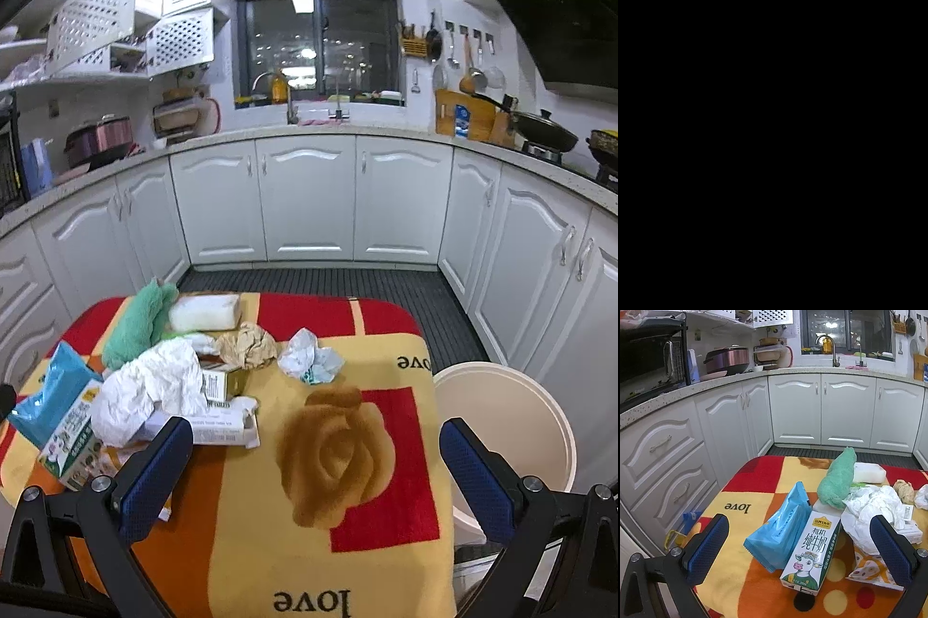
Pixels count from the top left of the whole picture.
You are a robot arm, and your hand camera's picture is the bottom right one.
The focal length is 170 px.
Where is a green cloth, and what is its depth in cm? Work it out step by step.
Location: (836, 482)
Opposite edges: (826, 472), (852, 481)
Size in pixels = √((852 − 826)² + (481 − 472)²) = 28 px
Physical size ≈ 4.7 cm
Distance from the camera = focal length × physical size ÷ size in pixels = 170 × 4.7 ÷ 28 = 28.5 cm
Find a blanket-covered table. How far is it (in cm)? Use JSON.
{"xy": [758, 588], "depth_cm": 18.4}
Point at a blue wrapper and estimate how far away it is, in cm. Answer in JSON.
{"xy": [779, 530], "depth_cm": 20.4}
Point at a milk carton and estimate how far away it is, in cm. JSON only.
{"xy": [812, 548], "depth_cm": 19.8}
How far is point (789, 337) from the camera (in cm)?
145.6
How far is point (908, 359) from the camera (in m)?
1.288
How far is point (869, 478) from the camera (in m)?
0.334
